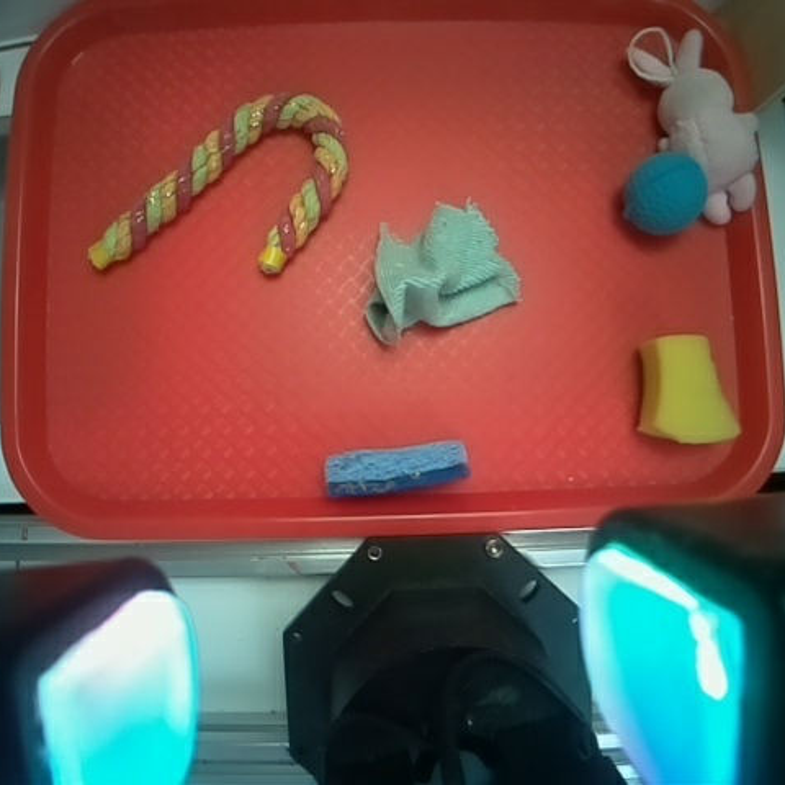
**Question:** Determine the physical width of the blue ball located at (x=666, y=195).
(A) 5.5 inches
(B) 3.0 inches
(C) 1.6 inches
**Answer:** (C)

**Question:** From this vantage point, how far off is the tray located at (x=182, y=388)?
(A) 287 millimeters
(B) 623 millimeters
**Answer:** (A)

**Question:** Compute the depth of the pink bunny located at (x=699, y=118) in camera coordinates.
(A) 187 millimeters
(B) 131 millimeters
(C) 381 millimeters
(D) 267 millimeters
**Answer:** (D)

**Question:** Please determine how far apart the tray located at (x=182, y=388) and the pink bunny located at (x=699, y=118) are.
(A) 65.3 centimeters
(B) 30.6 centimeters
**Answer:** (B)

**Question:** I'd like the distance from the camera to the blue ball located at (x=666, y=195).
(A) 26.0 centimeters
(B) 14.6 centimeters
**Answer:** (A)

